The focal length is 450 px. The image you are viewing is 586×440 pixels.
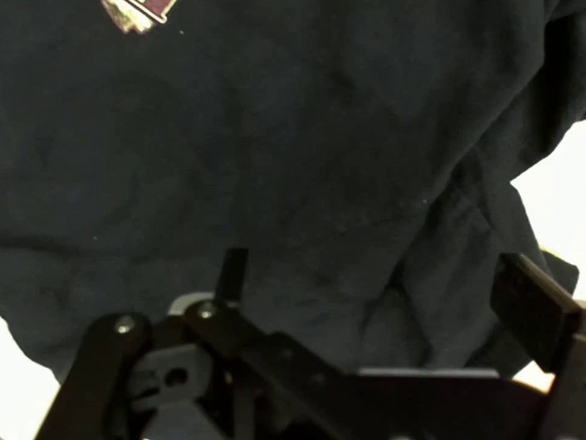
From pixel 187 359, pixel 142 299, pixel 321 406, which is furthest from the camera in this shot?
pixel 142 299

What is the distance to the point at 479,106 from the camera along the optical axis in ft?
0.49

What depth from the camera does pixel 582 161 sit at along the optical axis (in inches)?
7.73

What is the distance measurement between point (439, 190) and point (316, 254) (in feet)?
0.20

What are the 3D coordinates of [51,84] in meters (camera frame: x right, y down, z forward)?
(-0.115, -0.065, 0.213)

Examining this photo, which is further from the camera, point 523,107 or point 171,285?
point 171,285

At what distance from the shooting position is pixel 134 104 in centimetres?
20.8

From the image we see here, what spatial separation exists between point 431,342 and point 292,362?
13.5cm

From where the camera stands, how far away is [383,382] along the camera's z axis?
8.8cm

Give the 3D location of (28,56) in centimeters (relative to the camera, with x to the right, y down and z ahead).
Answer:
(-12.4, -7.7, 21.0)

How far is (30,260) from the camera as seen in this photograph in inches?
9.55

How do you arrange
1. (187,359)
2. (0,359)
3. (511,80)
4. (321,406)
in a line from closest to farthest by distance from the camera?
(321,406)
(187,359)
(511,80)
(0,359)

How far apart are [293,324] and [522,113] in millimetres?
145

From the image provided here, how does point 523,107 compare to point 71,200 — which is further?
point 71,200

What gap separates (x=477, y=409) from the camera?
0.281 ft

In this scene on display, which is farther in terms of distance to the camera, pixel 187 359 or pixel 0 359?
pixel 0 359

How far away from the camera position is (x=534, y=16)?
0.458 feet

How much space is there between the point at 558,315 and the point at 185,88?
166 mm

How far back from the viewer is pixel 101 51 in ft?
0.67

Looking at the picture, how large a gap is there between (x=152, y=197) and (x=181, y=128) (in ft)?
0.13

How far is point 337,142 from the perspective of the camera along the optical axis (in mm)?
170

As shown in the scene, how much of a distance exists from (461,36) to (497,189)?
0.212 feet

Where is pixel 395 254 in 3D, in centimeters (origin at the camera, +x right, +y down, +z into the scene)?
(4.2, 1.4, 18.4)
